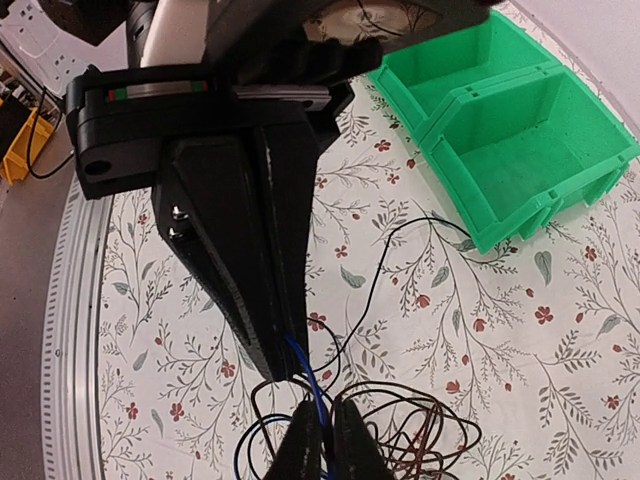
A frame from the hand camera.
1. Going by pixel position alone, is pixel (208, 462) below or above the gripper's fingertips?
below
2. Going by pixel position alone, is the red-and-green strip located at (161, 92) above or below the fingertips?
above
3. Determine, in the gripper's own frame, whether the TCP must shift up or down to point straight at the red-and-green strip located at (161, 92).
up
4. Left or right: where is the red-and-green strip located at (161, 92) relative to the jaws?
left
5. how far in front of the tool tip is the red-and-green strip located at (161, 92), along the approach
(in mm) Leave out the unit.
32
